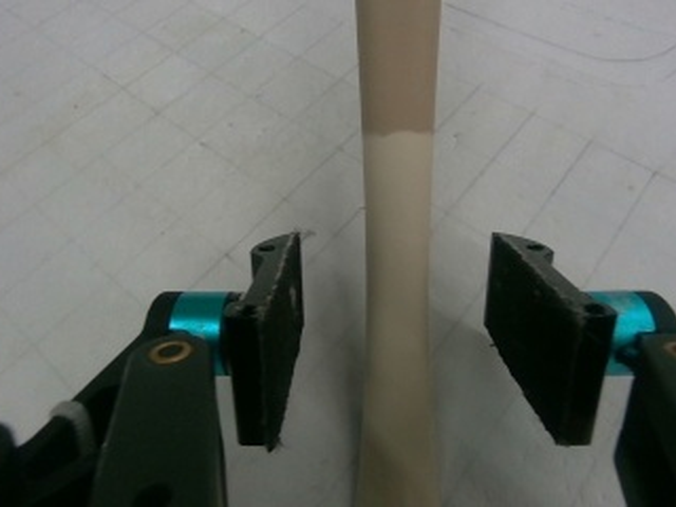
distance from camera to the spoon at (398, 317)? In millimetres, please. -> about 91 mm
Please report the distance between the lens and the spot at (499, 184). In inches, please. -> about 5.1 in
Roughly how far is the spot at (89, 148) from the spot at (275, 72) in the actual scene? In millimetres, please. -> about 66 mm
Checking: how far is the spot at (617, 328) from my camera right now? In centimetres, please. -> about 7.1 cm
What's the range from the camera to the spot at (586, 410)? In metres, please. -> about 0.066 m
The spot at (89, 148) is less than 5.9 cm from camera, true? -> nope
